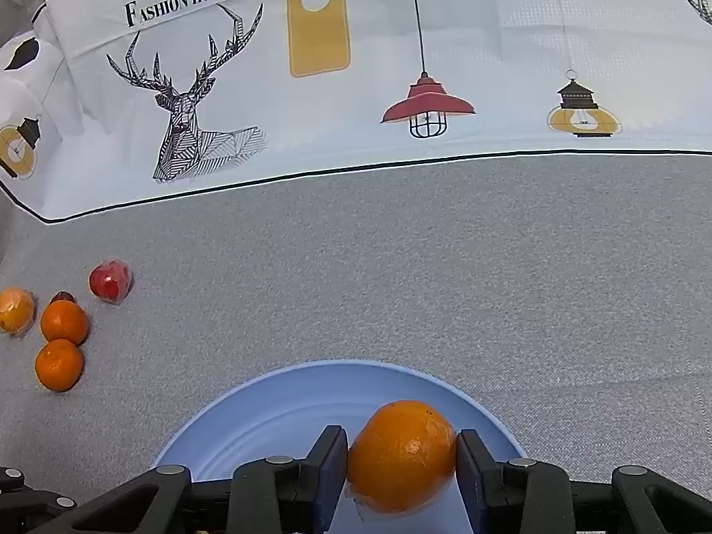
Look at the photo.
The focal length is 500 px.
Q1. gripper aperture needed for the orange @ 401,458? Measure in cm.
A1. Best guess: 2.8 cm.

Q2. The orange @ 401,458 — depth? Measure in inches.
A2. Estimated at 5.3 in.

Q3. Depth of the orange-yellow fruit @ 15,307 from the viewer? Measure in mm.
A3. Estimated at 325 mm.

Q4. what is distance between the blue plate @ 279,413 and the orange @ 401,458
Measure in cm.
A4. That's roughly 13.4 cm.

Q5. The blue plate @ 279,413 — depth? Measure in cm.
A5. Depth: 25.2 cm.

